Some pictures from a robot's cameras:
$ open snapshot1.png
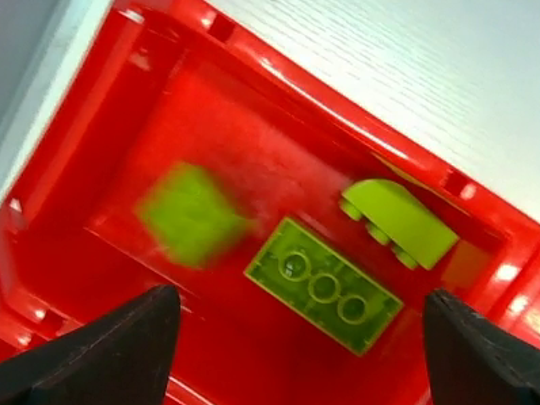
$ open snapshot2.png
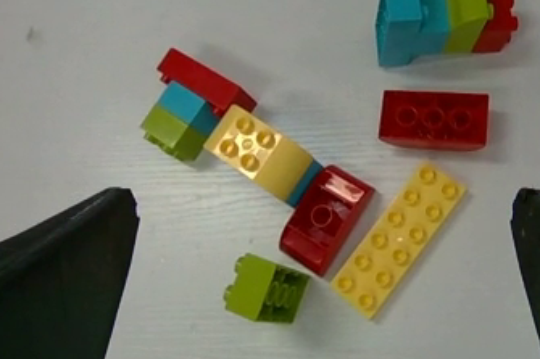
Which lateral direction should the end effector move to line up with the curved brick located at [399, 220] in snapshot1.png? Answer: right
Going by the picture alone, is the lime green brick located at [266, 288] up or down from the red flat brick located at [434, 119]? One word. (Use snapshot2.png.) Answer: down
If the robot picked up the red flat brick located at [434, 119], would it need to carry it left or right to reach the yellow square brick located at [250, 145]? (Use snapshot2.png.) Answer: left
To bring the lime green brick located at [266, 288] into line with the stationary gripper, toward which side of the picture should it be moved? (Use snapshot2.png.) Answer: right
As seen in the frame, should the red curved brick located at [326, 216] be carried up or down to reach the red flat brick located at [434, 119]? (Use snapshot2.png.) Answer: up
